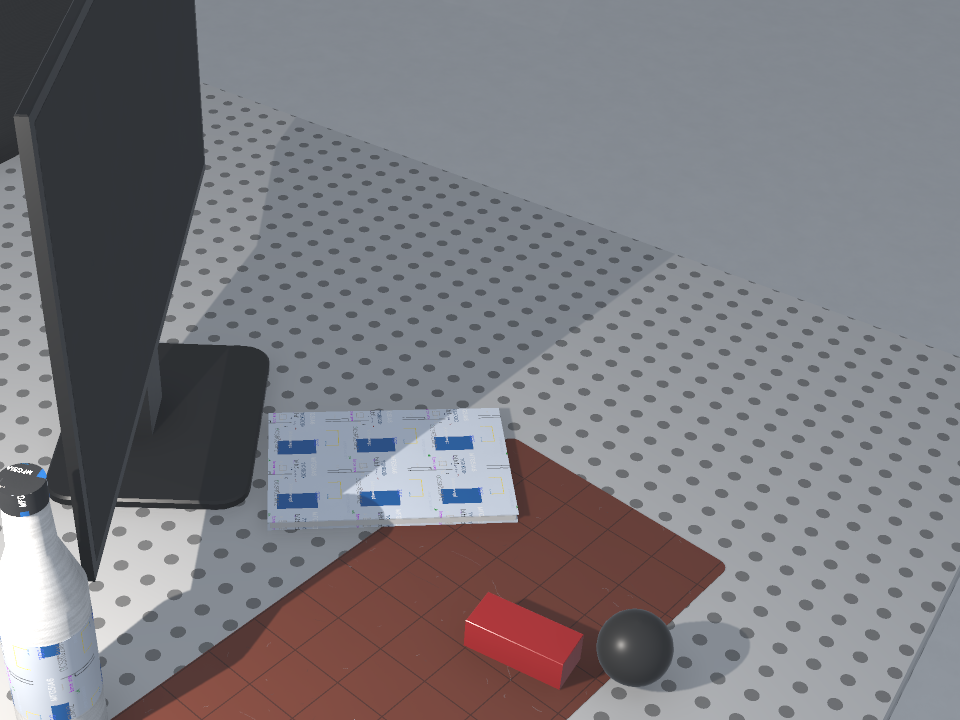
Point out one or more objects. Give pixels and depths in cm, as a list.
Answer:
- ball [635,647]: 102.9 cm
- book [388,469]: 122.8 cm

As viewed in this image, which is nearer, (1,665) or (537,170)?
(1,665)

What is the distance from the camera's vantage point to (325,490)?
3.943 ft

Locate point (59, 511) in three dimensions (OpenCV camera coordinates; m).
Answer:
(-0.345, 0.124, 1.177)

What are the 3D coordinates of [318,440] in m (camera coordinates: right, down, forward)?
(-0.141, 0.070, 1.253)

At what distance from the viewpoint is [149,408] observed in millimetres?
1226

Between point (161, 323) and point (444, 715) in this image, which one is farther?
point (161, 323)

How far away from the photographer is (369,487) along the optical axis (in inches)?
47.56

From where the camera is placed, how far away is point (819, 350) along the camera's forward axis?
1.423 metres

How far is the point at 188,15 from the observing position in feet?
4.262

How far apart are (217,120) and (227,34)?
2500mm

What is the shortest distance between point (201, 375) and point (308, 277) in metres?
0.202

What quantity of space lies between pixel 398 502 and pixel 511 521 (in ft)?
0.314

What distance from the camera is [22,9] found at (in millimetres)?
1563

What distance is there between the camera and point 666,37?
4277 millimetres

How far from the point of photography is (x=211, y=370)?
1323 mm

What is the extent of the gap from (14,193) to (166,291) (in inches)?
17.01

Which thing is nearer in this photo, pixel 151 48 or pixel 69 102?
pixel 69 102
